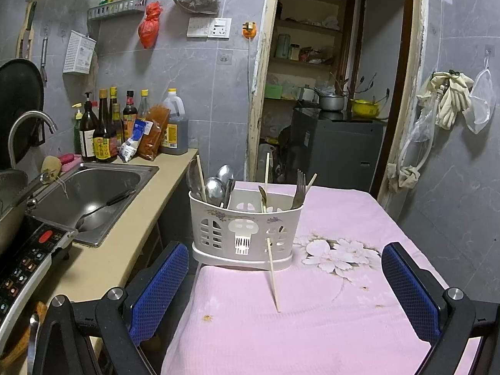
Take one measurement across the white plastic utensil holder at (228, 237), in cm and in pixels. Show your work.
Actual size: about 17.4 cm
Opposite edges: (192, 224), (295, 232)
Apparent size = sqrt((295 - 192)^2 + (232 - 224)^2) = 103 px
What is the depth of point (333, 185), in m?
1.522
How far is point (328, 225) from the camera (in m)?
0.564
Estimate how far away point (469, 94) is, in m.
0.642
